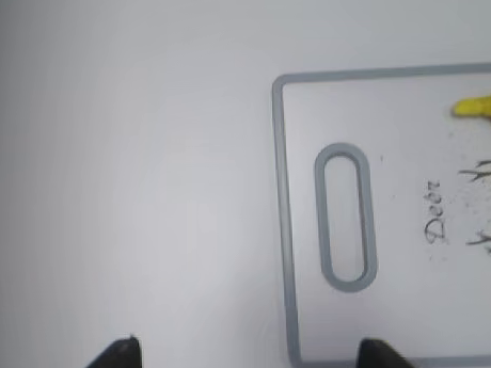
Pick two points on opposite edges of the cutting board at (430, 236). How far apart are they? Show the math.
True span ~ 21.9 cm
Edges: (424, 68), (435, 366)
Apparent span = sqrt((435 - 424)**2 + (366 - 68)**2) = 298 px
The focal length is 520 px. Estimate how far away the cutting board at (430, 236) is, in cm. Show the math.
Distance from the camera = focal length * true span / apparent span = 520 * 21.9 / 298 = 38.2 cm
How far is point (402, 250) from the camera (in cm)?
38.3
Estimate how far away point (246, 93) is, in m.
0.40
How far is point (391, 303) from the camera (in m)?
0.38
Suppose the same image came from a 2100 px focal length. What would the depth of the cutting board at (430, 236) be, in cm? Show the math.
Distance from the camera = focal length * true span / apparent span = 2100 * 21.9 / 298 = 154.3 cm
